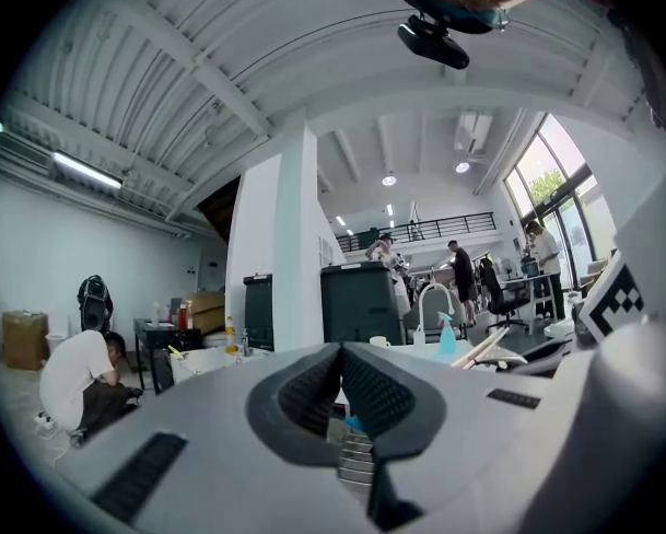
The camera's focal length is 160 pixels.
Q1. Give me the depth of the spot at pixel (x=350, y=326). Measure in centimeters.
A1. 104.5 centimeters

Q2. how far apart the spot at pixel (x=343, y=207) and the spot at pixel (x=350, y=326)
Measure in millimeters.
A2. 6663 millimeters

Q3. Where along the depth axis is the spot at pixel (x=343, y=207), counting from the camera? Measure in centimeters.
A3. 697.7 centimeters

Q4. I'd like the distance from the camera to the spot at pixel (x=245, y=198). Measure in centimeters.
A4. 168.3 centimeters

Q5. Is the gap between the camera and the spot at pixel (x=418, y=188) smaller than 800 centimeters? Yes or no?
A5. yes

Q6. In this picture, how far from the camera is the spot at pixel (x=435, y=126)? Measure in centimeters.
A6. 368.1 centimeters

